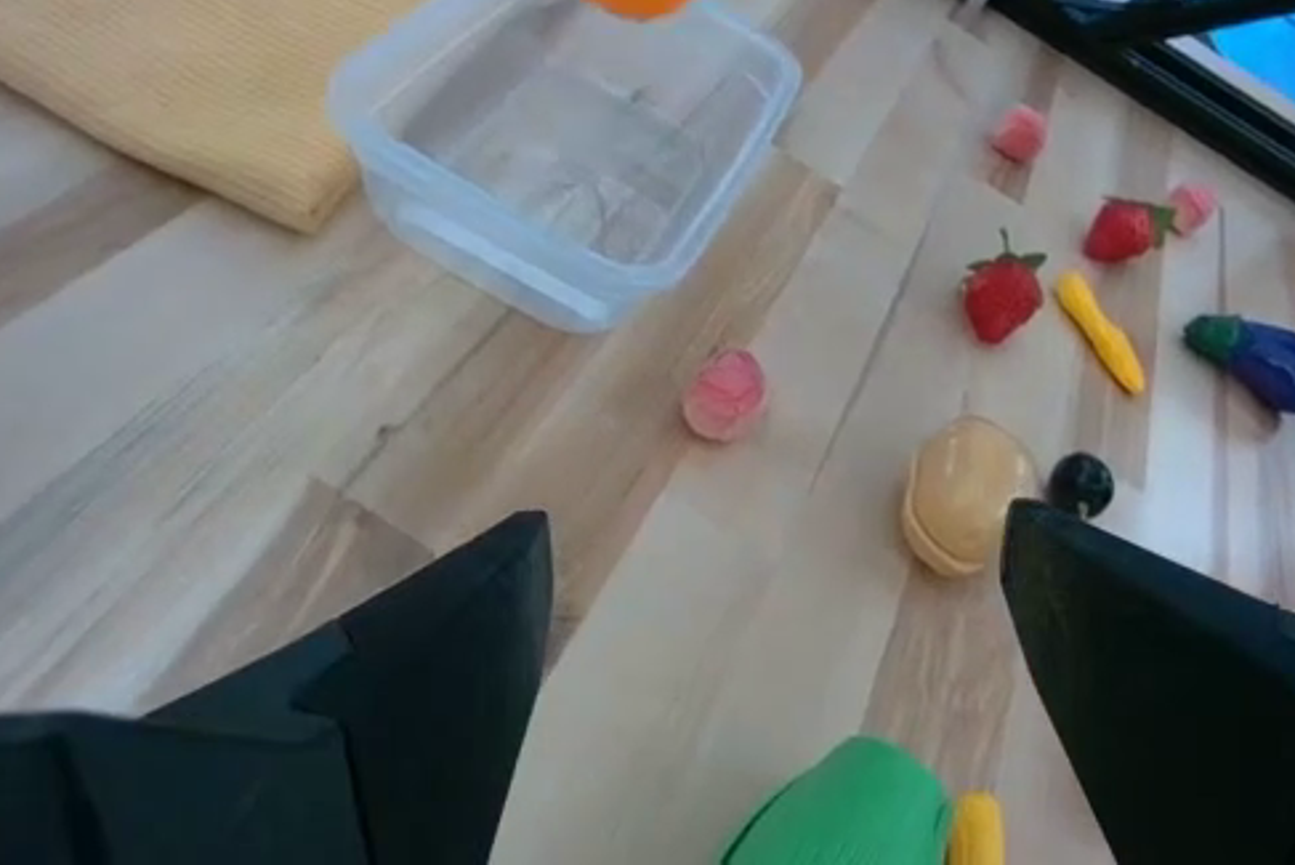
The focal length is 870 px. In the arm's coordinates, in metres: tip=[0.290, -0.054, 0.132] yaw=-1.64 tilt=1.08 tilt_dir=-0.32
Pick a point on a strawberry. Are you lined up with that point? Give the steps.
Strawberry: pixel (1001, 288)
Where the gripper would land, going straight down: (502, 804)
Gap right in the image ≈ 0.179 m
Gap up in the image ≈ 0.215 m
Image right, in the arm's axes = (cos(yaw), sin(yaw)) = (cos(-1.64), sin(-1.64)) = (-0.069, -0.998)
Image up, in the arm's axes = (-sin(yaw), cos(yaw)) = (0.998, -0.069)
Move = gap right × image right + gap up × image up = 0.179 × (-0.069, -0.998) + 0.215 × (0.998, -0.069) = (0.202, -0.193) m
Goal = tip + move = (0.290, -0.054) + (0.202, -0.193) = (0.492, -0.247) m
Length of the move = √(0.202² + (-0.193)²) = 0.279 m
Lined up (within 0.02 m)? 0.279 ≥ 0.02, so no
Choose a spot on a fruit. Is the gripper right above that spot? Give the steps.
Fruit: pixel (1078, 483)
Where the gripper would land, going straight down: (502, 804)
Gap right in the image ≈ 0.198 m
Gap up in the image ≈ 0.126 m
Image right, in the arm's axes = (cos(yaw), sin(yaw)) = (cos(-1.64), sin(-1.64)) = (-0.069, -0.998)
Image up, in the arm's axes = (-sin(yaw), cos(yaw)) = (0.998, -0.069)
Move = gap right × image right + gap up × image up = 0.198 × (-0.069, -0.998) + 0.126 × (0.998, -0.069) = (0.112, -0.206) m
Goal = tip + move = (0.290, -0.054) + (0.112, -0.206) = (0.402, -0.260) m
Length of the move = √(0.112² + (-0.206)²) = 0.234 m
Lined up (within 0.02 m)? 0.234 ≥ 0.02, so no
